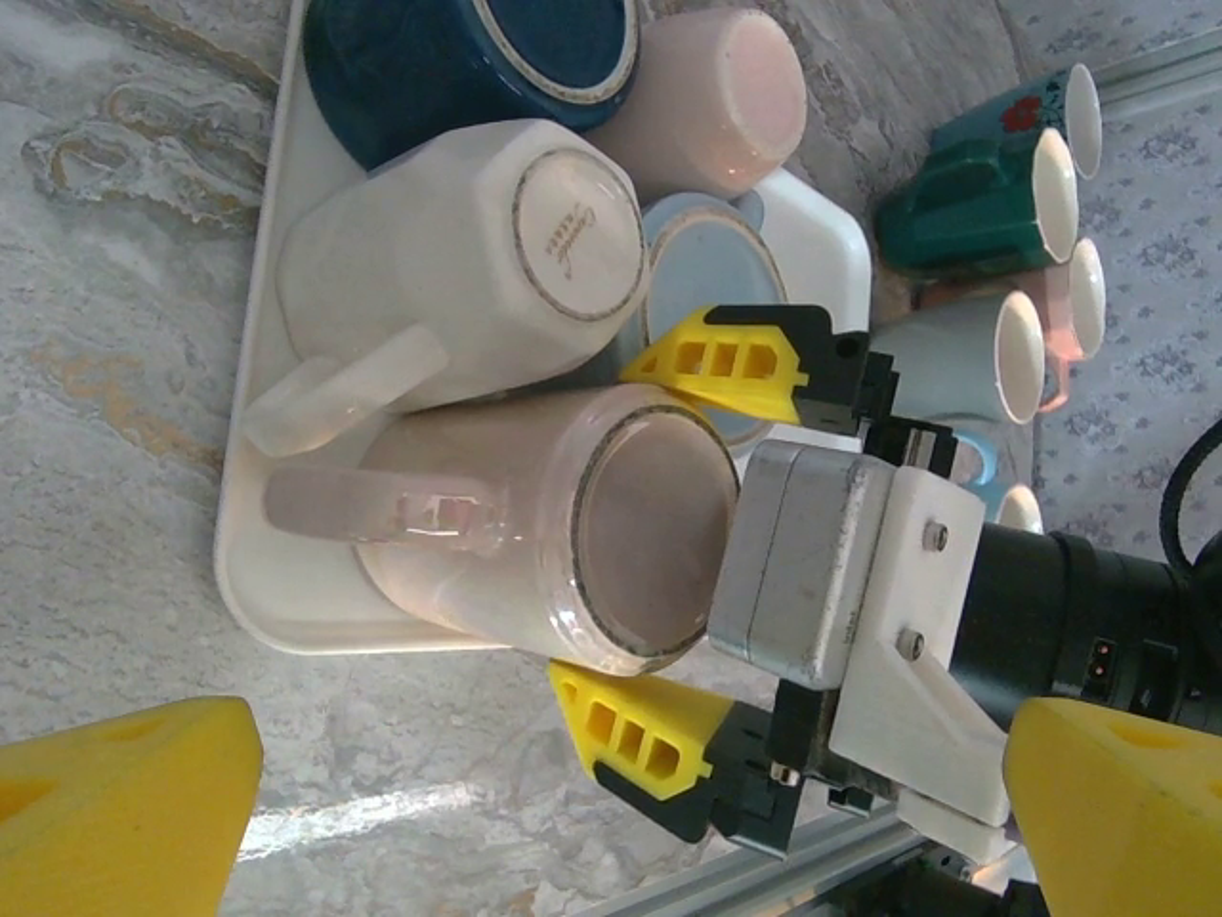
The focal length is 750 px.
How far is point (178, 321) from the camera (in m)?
0.236
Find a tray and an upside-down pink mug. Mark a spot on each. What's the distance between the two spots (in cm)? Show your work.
Tray: pixel (249, 574), depth ≈ 24.5 cm
Upside-down pink mug: pixel (478, 516), depth ≈ 19.7 cm
Offset across the image ≈ 8.8 cm
Depth offset = 24.5 − 19.7 = 4.8 cm
Distance = √(offset across the image² + depth offset²) = √(8.8² + 4.8²) = 10.0 cm
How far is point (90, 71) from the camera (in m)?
0.220
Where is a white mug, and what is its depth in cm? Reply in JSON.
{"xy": [440, 249], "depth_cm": 19.1}
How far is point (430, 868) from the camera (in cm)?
29.6
